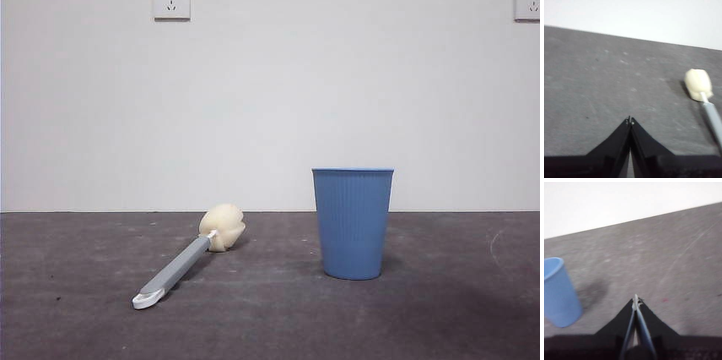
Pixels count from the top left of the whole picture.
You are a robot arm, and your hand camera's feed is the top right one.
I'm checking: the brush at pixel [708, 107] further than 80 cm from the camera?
no
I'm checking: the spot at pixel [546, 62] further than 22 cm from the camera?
yes
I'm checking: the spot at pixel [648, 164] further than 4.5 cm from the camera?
yes
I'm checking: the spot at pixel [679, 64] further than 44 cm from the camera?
yes
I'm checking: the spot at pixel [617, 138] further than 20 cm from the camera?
no
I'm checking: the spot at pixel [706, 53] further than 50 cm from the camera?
yes
